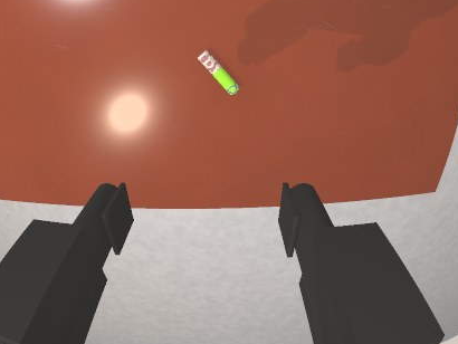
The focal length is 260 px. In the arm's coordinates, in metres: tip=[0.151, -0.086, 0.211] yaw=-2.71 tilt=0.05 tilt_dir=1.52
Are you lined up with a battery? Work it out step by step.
Battery: pixel (218, 73)
Where the gripper would land: (217, 107)
Offset right in the image ≈ 0.002 m
Offset up in the image ≈ 0.035 m
Image right, in the arm's axes = (cos(yaw), sin(yaw)) = (cos(-2.71), sin(-2.71)) = (-0.908, -0.418)
Image up, in the arm's axes = (-sin(yaw), cos(yaw)) = (0.418, -0.908)
Move = offset right × image right + offset up × image up = 0.002 × (-0.908, -0.418) + 0.035 × (0.418, -0.908) = (0.013, -0.033) m
New position = tip + move = (0.151, -0.086) + (0.013, -0.033) = (0.164, -0.119) m
Length of the move = √(0.013² + (-0.033)²) = 0.035 m
Lined up (within 0.02 m)? 0.035 ≥ 0.02, so no
